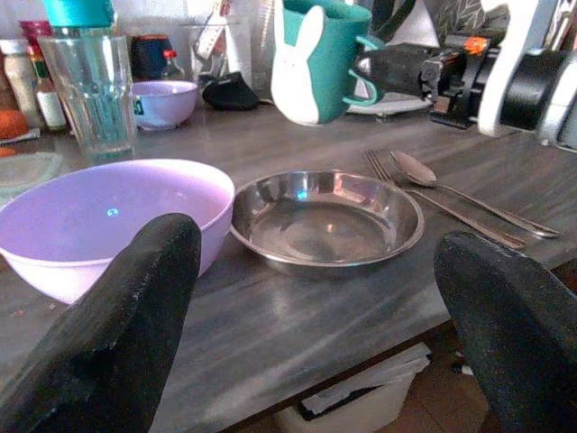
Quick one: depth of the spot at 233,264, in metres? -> Approximately 0.279 metres
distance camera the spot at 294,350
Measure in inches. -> Approximately 8.4 inches
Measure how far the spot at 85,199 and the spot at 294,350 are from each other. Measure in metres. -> Approximately 0.187 metres
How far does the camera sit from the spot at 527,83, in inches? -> Approximately 8.7 inches
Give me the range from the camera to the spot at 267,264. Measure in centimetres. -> Approximately 26.5 centimetres
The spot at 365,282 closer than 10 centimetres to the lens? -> No
